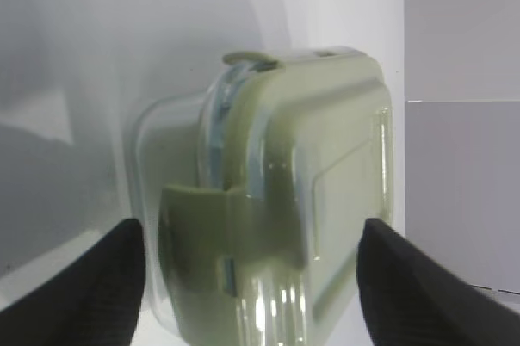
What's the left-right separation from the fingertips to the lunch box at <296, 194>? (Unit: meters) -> I'd say 0.012 meters to the right.
